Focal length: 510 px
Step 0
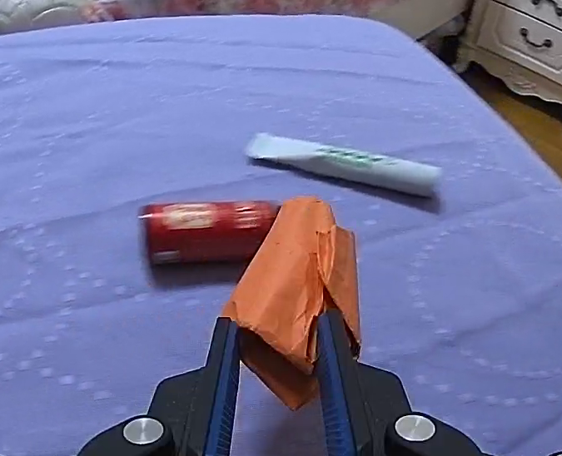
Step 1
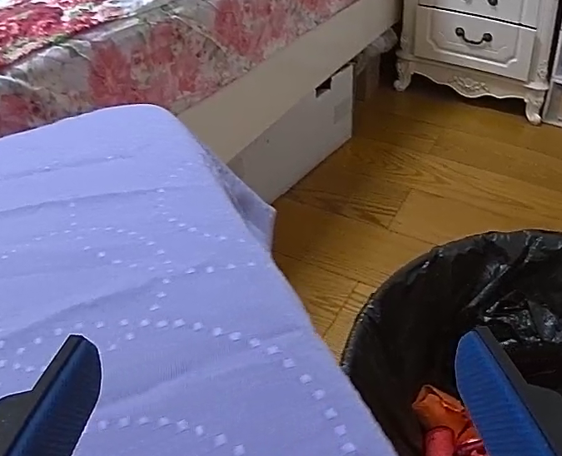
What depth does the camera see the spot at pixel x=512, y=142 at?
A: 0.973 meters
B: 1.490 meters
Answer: B
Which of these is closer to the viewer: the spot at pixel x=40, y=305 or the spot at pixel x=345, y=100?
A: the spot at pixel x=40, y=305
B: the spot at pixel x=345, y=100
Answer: A
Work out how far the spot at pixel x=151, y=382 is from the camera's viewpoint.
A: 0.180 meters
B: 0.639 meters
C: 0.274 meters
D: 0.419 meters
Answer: A
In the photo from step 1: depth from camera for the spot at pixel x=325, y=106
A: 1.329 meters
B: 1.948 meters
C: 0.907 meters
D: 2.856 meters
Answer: A
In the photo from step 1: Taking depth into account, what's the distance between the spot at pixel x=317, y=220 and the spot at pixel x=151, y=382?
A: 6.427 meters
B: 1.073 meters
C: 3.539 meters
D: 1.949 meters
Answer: B
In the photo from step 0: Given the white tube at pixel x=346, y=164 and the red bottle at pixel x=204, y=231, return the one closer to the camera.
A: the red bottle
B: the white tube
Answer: A
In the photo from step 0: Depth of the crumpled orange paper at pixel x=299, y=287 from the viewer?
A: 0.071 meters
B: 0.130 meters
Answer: B
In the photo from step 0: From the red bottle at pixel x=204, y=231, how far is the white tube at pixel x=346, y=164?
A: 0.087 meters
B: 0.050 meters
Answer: A
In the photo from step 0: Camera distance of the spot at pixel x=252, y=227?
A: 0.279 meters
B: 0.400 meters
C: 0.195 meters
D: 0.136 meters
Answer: C
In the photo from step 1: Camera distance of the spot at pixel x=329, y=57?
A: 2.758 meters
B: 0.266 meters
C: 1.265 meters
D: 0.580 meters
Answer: C
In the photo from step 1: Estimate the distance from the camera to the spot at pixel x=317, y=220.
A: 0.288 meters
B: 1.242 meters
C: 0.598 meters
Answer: B
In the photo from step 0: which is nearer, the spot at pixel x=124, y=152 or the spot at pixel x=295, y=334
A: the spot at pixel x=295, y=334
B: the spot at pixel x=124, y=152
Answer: A
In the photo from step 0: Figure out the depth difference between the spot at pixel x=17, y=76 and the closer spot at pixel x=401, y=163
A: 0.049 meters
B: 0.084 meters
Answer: A
